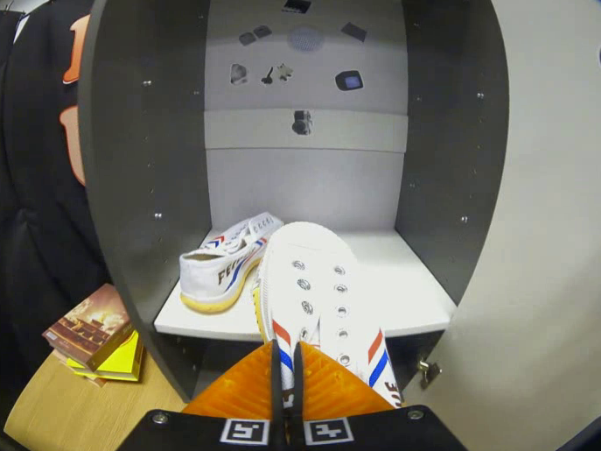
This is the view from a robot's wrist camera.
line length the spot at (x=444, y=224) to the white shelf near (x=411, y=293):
11.1 cm
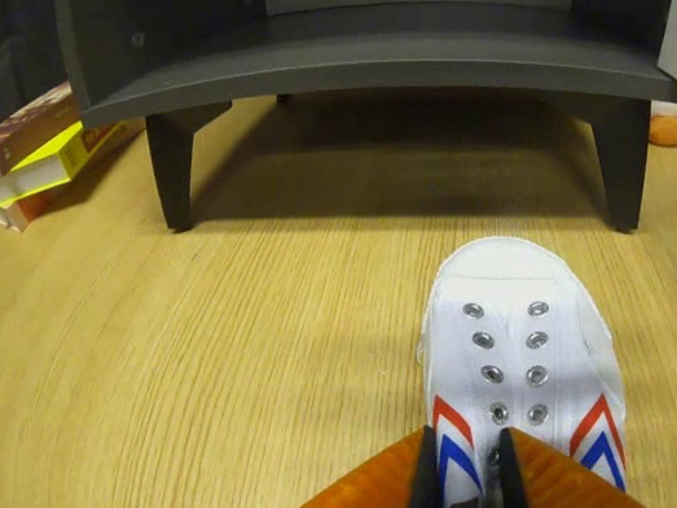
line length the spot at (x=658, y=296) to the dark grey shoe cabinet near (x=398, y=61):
20.4 cm
